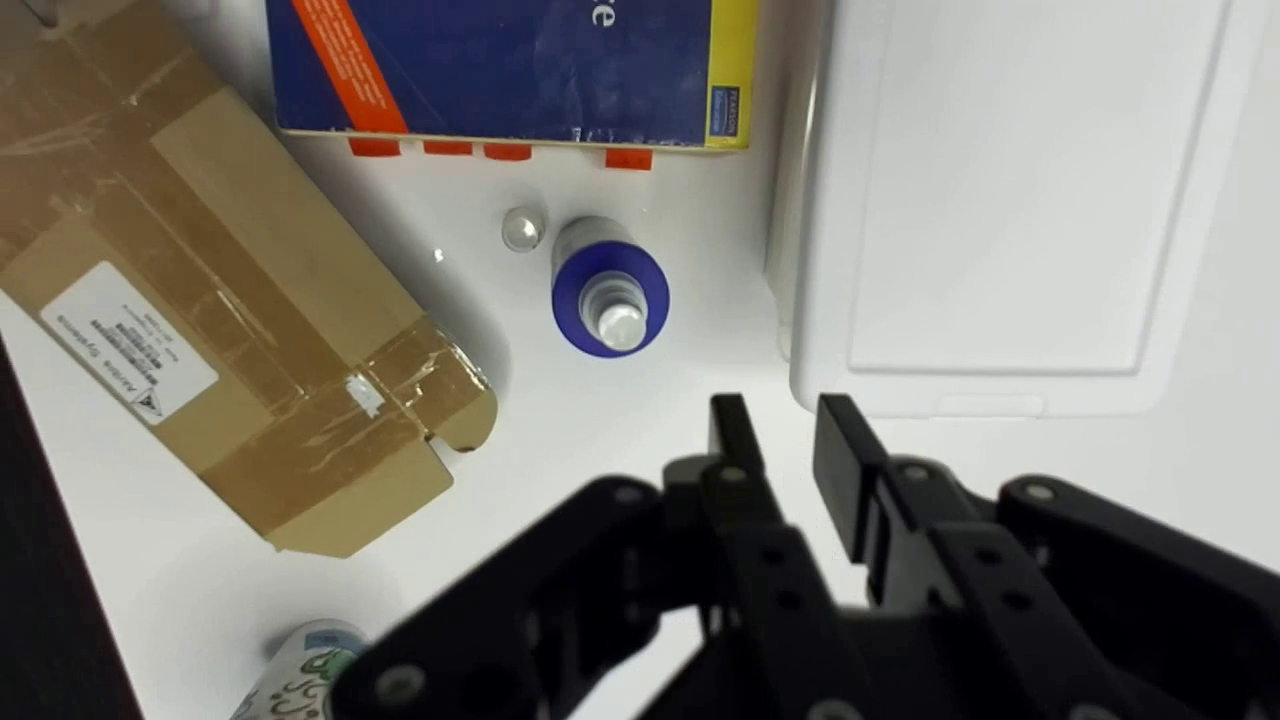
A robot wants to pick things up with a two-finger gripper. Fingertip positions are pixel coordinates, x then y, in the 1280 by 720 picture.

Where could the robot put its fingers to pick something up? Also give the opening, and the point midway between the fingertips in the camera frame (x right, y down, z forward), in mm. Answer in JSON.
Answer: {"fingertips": [[600, 408], [619, 221]], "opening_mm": 77, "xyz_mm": [-14, -18, 293]}

